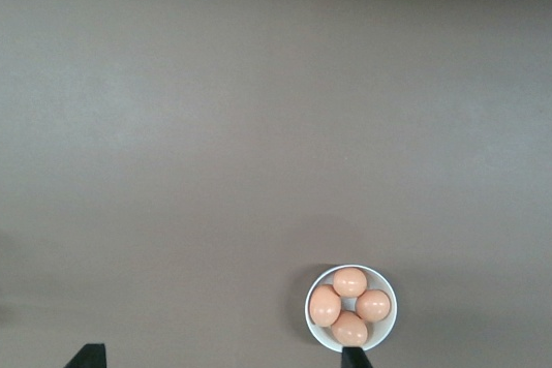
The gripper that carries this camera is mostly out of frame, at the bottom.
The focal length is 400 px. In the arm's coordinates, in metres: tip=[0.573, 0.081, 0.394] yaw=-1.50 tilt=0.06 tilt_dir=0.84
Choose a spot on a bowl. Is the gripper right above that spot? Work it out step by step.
Bowl: pixel (378, 331)
Where the gripper would land: (255, 231)
Error right in the picture ≈ 0.162 m
Error up in the picture ≈ -0.131 m
Picture right, in the arm's axes = (cos(yaw), sin(yaw)) = (cos(-1.50), sin(-1.50)) = (0.071, -0.997)
Picture up, in the arm's axes = (-sin(yaw), cos(yaw)) = (0.997, 0.071)
Move = error right × picture right + error up × picture up = 0.162 × (0.071, -0.997) + (-0.131) × (0.997, 0.071) = (-0.119, -0.171) m
New position = tip + move = (0.573, 0.081) + (-0.119, -0.171) = (0.454, -0.090) m
Length of the move = √((-0.119)² + (-0.171)²) = 0.208 m
Lined up (within 0.02 m)? 0.208 ≥ 0.02, so no
